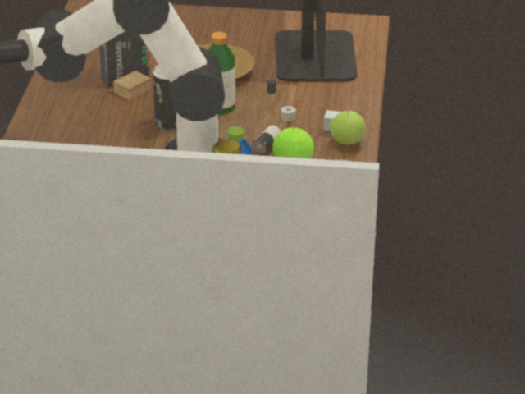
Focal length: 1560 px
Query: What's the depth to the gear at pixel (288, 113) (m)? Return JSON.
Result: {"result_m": 3.12}
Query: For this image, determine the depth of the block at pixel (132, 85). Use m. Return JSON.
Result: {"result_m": 3.19}
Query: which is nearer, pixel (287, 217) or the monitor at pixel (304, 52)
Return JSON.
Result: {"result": "pixel (287, 217)"}
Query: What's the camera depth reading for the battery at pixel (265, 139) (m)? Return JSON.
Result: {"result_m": 3.01}
